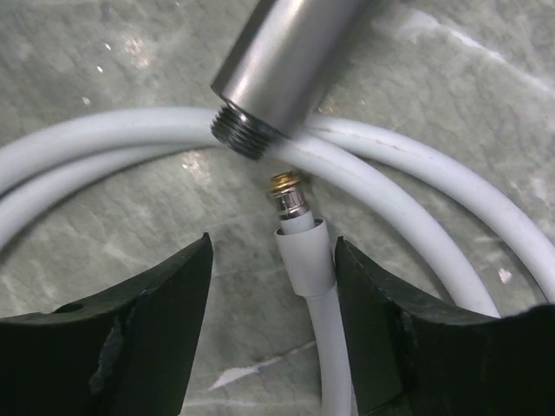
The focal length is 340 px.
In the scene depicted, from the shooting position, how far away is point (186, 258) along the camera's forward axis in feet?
0.387

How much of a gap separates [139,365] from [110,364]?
0.046 ft

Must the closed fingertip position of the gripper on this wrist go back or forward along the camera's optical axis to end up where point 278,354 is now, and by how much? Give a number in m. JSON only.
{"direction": "forward", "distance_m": 0.018}

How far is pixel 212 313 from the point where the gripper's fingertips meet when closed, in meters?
0.048

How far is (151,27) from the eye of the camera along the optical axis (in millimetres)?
148

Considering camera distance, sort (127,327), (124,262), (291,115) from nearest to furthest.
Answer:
1. (127,327)
2. (291,115)
3. (124,262)

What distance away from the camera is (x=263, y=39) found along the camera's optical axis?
9.9 centimetres

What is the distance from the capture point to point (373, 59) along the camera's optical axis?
0.483 ft

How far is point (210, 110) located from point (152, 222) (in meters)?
0.062

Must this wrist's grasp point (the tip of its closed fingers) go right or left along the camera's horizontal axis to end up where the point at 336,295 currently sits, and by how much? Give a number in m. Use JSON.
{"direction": "right", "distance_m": 0.029}

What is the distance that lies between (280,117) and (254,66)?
0.017m

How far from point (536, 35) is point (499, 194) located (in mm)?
70

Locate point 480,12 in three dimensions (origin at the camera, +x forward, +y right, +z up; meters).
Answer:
(0.143, 0.084, 0.082)

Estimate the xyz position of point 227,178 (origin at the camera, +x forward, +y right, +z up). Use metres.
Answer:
(0.156, -0.026, 0.012)

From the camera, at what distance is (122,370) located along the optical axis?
0.235 ft

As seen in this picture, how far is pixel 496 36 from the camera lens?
5.68 inches

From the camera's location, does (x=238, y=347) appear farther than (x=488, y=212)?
Yes

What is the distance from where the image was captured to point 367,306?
9.2 cm

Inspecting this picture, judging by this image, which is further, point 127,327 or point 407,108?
point 407,108

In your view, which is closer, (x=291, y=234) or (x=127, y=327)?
(x=127, y=327)

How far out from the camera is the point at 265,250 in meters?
0.160

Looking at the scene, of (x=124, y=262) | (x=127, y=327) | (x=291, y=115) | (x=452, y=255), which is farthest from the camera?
(x=124, y=262)

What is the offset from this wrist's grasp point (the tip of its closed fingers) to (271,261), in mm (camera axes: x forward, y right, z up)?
(12, 0, -8)

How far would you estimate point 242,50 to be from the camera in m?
0.101

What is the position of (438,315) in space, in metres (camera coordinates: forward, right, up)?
(0.070, 0.032, -0.023)

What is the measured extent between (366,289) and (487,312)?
0.270 feet

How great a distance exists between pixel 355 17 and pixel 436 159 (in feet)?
0.219
